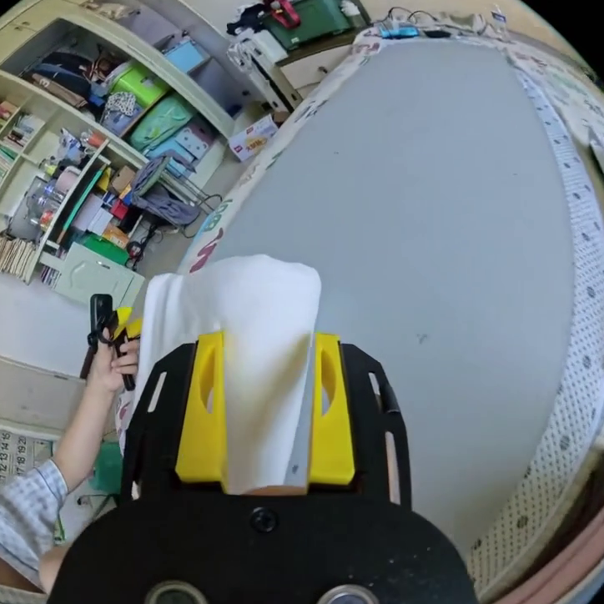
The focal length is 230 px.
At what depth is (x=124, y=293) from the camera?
6.546 feet

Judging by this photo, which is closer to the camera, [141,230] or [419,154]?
[419,154]

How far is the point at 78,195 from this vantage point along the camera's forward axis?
57.60 inches

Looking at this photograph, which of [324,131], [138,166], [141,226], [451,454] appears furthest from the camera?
[141,226]

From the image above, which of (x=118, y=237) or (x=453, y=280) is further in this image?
(x=118, y=237)

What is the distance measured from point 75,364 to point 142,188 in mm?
2615

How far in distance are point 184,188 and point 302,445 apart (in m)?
2.591

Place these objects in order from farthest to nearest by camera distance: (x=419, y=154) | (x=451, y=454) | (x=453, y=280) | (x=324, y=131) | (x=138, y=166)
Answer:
(x=138, y=166) → (x=324, y=131) → (x=419, y=154) → (x=453, y=280) → (x=451, y=454)

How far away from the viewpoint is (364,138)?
393 millimetres

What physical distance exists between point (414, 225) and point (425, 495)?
29.1 cm

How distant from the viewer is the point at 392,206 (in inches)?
12.03

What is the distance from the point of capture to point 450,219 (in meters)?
0.254

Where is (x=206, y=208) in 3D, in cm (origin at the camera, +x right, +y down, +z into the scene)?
(-85.9, -90.2, 202.2)

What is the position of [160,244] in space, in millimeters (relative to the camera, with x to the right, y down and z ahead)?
(-1517, -688, 2274)

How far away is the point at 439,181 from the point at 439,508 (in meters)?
0.377

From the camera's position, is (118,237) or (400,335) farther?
(118,237)

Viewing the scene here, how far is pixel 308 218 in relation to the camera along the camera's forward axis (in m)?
0.370

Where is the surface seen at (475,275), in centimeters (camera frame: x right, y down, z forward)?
(18.2, -3.4, 21.5)

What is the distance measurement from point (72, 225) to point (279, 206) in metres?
2.548

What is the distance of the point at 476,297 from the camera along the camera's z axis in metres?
0.206

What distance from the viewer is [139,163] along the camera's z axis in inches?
68.99

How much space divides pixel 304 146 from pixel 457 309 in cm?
45.6

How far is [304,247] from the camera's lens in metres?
0.344
